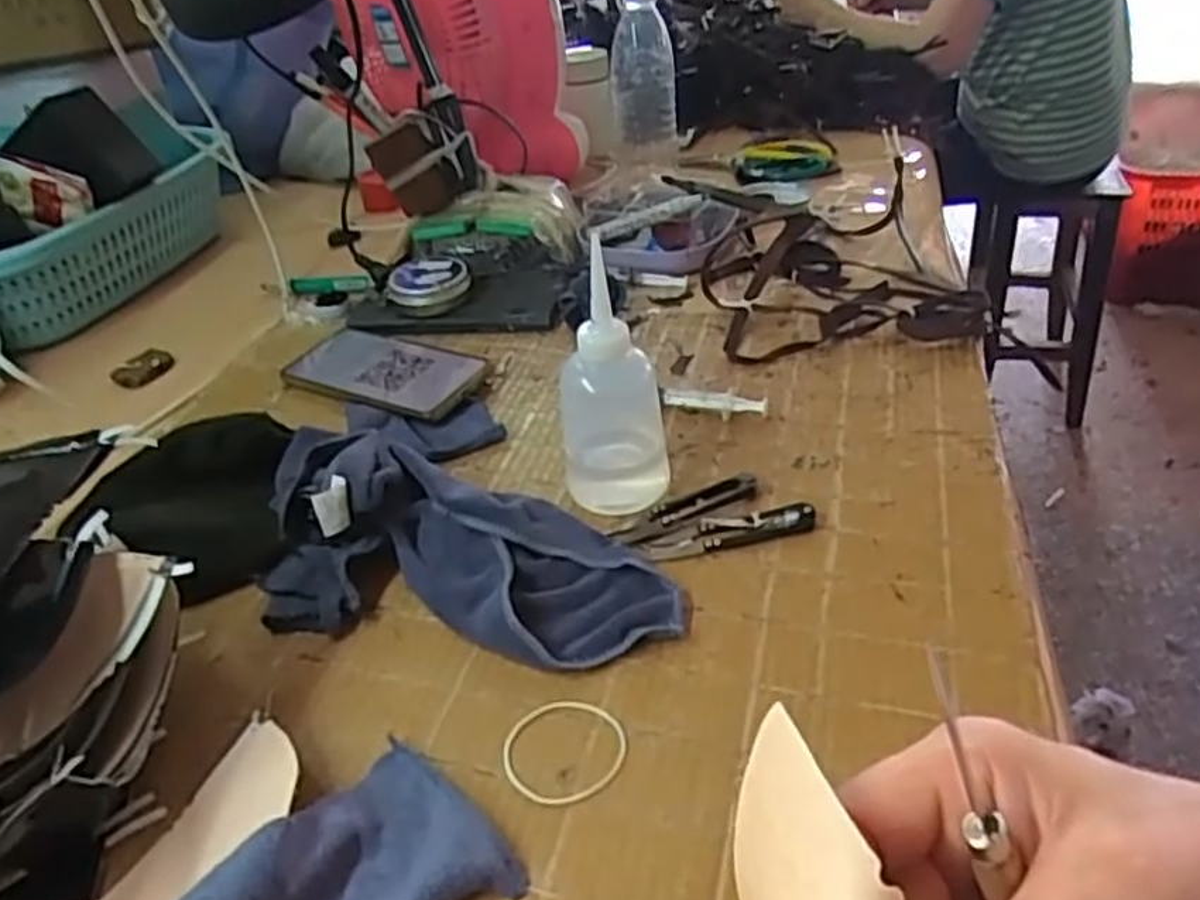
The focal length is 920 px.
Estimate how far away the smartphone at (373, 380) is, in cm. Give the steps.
Opposite edges: (301, 354), (472, 393)
Actual span across the line of sight ~ 13.6 cm
Apparent span = sqrt((472 - 301)**2 + (393 - 354)**2) = 175 px
Distance from the camera = focal length * actual span / apparent span = 920 * 13.6 / 175 = 71.5 cm
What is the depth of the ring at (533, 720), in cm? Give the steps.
Opposite edges: (501, 752), (629, 752)
Actual span across the line of sight ~ 6.0 cm
Apparent span = 629 - 501 = 128 px
Distance from the camera = focal length * actual span / apparent span = 920 * 6.0 / 128 = 43.1 cm
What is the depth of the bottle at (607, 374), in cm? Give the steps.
Opposite edges: (595, 232), (622, 516)
Actual span across the line of sight ~ 16.9 cm
Apparent span = sqrt((622 - 595)**2 + (516 - 232)**2) = 285 px
Distance from the camera = focal length * actual span / apparent span = 920 * 16.9 / 285 = 54.6 cm
